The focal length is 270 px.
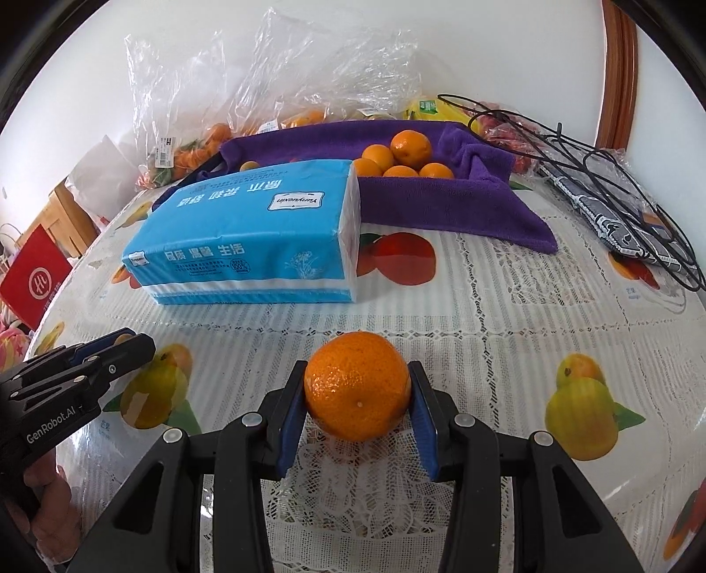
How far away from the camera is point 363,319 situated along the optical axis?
0.491ft

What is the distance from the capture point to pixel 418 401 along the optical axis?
3.58 inches

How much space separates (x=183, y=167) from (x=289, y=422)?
48.3 centimetres

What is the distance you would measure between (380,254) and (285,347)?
8.8 centimetres

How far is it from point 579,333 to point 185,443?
0.20 m

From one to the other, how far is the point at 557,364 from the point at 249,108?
19.54 inches

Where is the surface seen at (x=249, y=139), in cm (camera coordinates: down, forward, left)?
(-24.4, 33.7, 16.5)

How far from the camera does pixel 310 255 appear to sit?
0.12 m

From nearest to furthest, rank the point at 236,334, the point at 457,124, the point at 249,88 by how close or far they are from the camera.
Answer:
the point at 236,334, the point at 457,124, the point at 249,88

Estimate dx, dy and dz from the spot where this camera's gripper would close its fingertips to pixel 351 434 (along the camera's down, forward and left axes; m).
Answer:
(0.015, -0.035, 0.004)

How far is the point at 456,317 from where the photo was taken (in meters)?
0.14

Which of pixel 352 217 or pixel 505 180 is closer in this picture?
pixel 352 217

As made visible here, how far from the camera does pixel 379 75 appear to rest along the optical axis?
298mm

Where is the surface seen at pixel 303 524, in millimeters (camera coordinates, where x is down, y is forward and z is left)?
(90, 79, 22)

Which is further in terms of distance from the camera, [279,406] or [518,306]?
[518,306]

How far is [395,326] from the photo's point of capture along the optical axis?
5.71 inches

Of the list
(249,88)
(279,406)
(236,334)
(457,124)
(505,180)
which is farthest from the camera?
(249,88)

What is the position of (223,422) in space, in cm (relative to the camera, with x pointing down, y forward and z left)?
(6.0, 11.3, 6.7)

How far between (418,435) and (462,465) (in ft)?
0.08

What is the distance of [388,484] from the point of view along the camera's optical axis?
9.1 cm

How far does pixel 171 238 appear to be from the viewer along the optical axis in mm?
126

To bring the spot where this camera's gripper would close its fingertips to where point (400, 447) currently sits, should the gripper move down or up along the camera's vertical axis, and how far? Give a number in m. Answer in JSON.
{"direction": "down", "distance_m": 0.026}

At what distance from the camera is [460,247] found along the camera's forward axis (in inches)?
7.10

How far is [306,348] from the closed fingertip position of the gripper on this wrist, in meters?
0.03

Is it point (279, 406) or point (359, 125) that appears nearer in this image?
point (279, 406)

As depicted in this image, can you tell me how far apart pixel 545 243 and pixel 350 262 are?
0.15 m

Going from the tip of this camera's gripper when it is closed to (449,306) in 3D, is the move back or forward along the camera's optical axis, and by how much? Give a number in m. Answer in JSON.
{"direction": "forward", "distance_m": 0.021}
